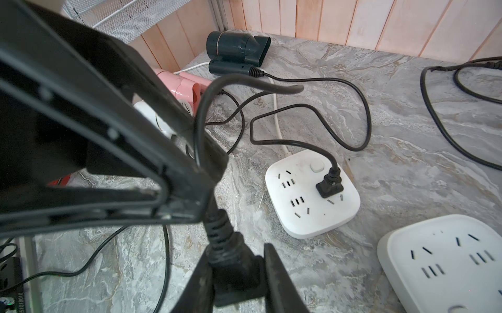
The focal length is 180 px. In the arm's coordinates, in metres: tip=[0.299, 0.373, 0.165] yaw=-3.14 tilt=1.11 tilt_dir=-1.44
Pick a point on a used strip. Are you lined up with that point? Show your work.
Used strip: at (312, 225)
Spot straight below the gripper: (241, 254)
Offset right in the picture ≈ 0.053 m
Offset up in the picture ≈ 0.043 m
Picture right, in the arm's axes = (cos(yaw), sin(yaw)) = (cos(-3.14), sin(-3.14)) = (-1.000, -0.002)
Picture up, in the arm's axes = (-sin(yaw), cos(yaw)) = (0.002, -1.000)
Move = offset right · picture right + offset up · picture up = 0.053 · (-1.000, -0.002) + 0.043 · (0.002, -1.000) = (-0.053, -0.043) m
Goal = tip + move = (0.299, 0.373) + (-0.053, -0.043) = (0.246, 0.330) m
Length of the move = √((-0.053)² + (-0.043)²) = 0.068 m
Lined up (within 0.02 m)? 0.068 ≥ 0.02, so no
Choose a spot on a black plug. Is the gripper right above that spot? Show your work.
Black plug: at (236, 279)
Spot straight below the gripper: (241, 254)
Offset right in the picture ≈ 0.001 m
Offset up in the picture ≈ -0.012 m
Picture right, in the arm's axes = (cos(yaw), sin(yaw)) = (cos(-3.14), sin(-3.14)) = (-1.000, -0.002)
Picture up, in the arm's axes = (-sin(yaw), cos(yaw)) = (0.002, -1.000)
Move = offset right · picture right + offset up · picture up = 0.001 · (-1.000, -0.002) + (-0.012) · (0.002, -1.000) = (-0.001, 0.012) m
Goal = tip + move = (0.299, 0.373) + (-0.001, 0.012) = (0.298, 0.385) m
Length of the move = √((-0.001)² + 0.012²) = 0.012 m
Lined up (within 0.02 m)? 0.012 < 0.02, so yes
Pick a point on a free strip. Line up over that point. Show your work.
Free strip: at (445, 293)
Spot straight below the gripper: (241, 254)
Offset right in the picture ≈ 0.148 m
Offset up in the picture ≈ -0.014 m
Picture right, in the arm's axes = (cos(yaw), sin(yaw)) = (cos(-3.14), sin(-3.14)) = (-1.000, -0.002)
Picture up, in the arm's axes = (-sin(yaw), cos(yaw)) = (0.002, -1.000)
Move = offset right · picture right + offset up · picture up = 0.148 · (-1.000, -0.002) + (-0.014) · (0.002, -1.000) = (-0.148, 0.014) m
Goal = tip + move = (0.299, 0.373) + (-0.148, 0.014) = (0.151, 0.387) m
Length of the move = √((-0.148)² + 0.014²) = 0.149 m
Already lined up (within 0.02 m)? 0.149 ≥ 0.02, so no
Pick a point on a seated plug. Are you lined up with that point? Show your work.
Seated plug: at (329, 186)
Spot straight below the gripper: (241, 254)
Offset right in the picture ≈ 0.076 m
Offset up in the picture ≈ 0.076 m
Picture right, in the arm's axes = (cos(yaw), sin(yaw)) = (cos(-3.14), sin(-3.14)) = (-1.000, -0.002)
Picture up, in the arm's axes = (-sin(yaw), cos(yaw)) = (0.002, -1.000)
Move = offset right · picture right + offset up · picture up = 0.076 · (-1.000, -0.002) + 0.076 · (0.002, -1.000) = (-0.076, -0.076) m
Goal = tip + move = (0.299, 0.373) + (-0.076, -0.076) = (0.223, 0.297) m
Length of the move = √((-0.076)² + (-0.076)²) = 0.107 m
Lined up (within 0.02 m)? 0.107 ≥ 0.02, so no
